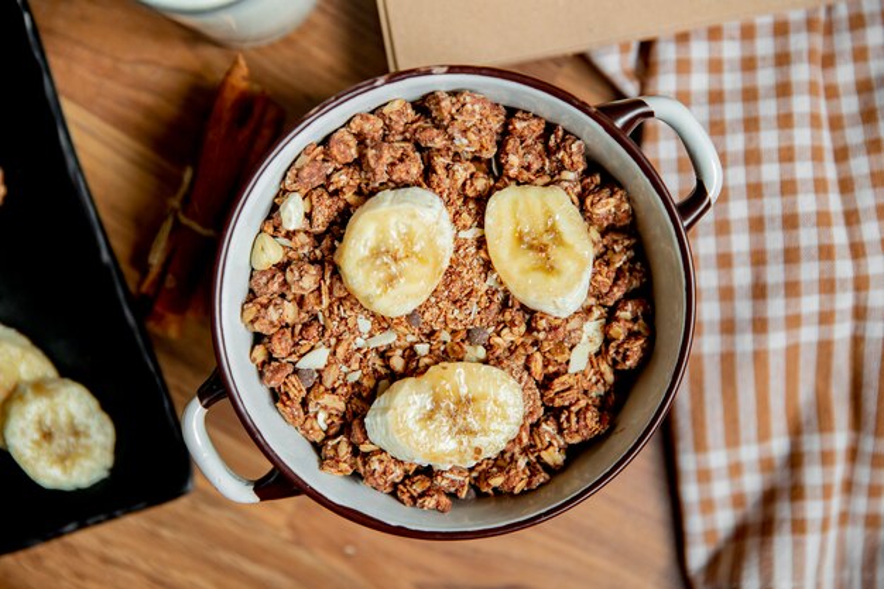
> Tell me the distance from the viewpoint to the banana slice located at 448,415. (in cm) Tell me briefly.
Roughly 36.4 cm from the viewpoint.
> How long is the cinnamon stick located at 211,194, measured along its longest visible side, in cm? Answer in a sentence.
I'd say 8.8 cm.
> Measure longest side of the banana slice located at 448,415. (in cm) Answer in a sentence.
It comes to about 4.3 cm.
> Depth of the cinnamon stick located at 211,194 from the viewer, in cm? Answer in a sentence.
Its depth is about 42.4 cm.
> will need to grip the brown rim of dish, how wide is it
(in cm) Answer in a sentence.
That'd be about 12.7 cm.
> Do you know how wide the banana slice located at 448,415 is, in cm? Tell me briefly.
Around 2.7 cm across.
